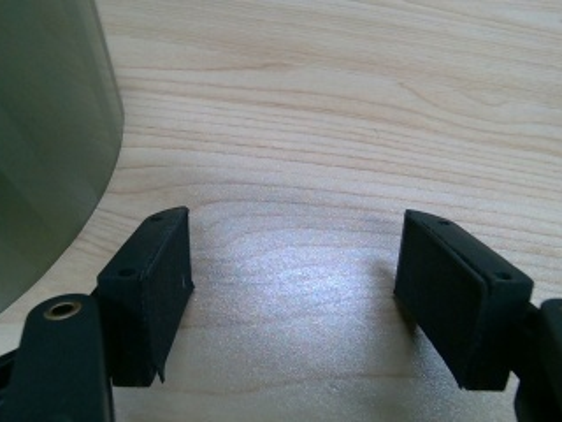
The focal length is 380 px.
From where the picture was taken, the spot at <443, 305> is about 7.7 centimetres away.
The direct distance between the spot at <280, 206> and the spot at <257, 102> works out to 4.6 centimetres.
The estimated depth of the spot at <257, 102> from the camera is 14.6 centimetres.
The distance between the lens and the spot at <176, 245> is 8.2 centimetres.
Of the spot at <158, 229> and the spot at <280, 206>, the shallower in depth is the spot at <158, 229>.
A string stretched from the spot at <202, 136> to the spot at <443, 305> would measure 9.6 centimetres.
From the lens, the spot at <202, 136> is about 13.7 centimetres away.
